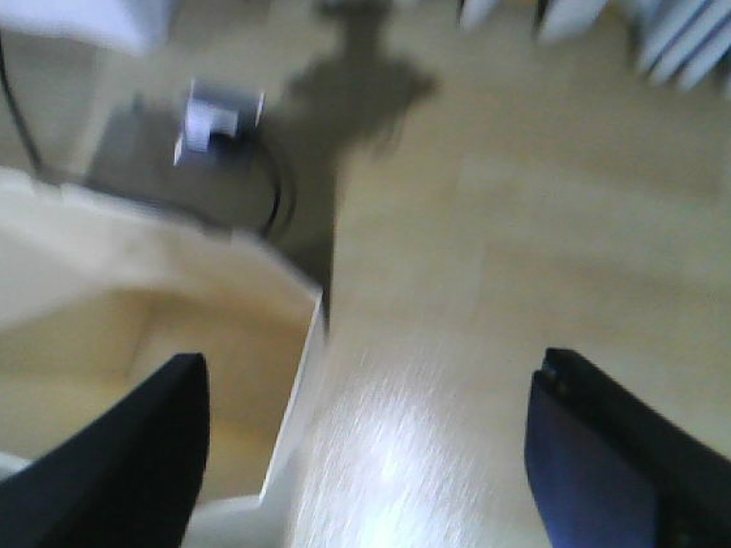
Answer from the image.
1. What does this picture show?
It shows a blurred view from a gripper over a glossy tan surface, with an open, white-sided box on the left.
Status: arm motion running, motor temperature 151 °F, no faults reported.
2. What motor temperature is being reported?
151 °F
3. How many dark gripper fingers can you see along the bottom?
There are two dark gripper fingers.
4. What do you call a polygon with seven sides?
A polygon with seven sides is called a heptagon.
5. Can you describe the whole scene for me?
This is a blurry view looking down at a shiny, light brown surface with pale reflections. An open box with white sides and a tan inside is at the lower left, and a small grey object sits near a dark cable at the upper left. Two dark gripper fingers reach in from the bottom corners.
6. Quick one: depth of the point seen at 218,118?
It's roughly 970 mm from the lens.
